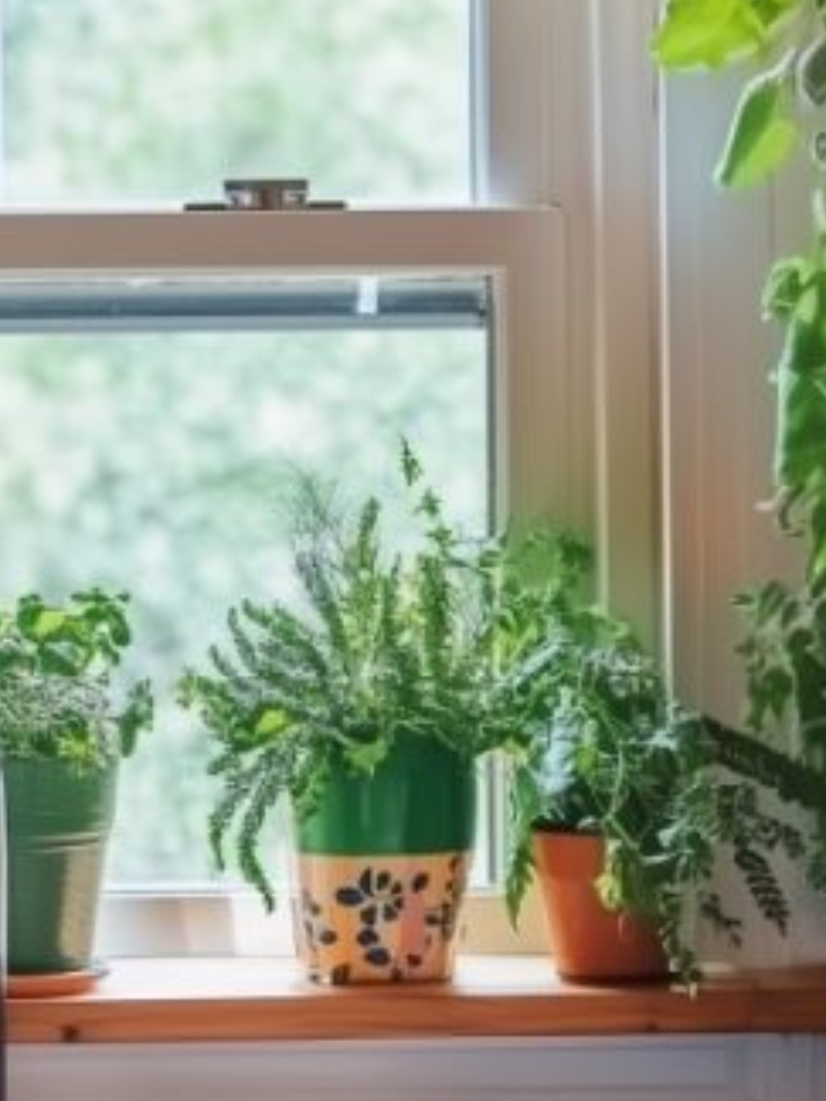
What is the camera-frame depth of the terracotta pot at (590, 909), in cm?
272.3
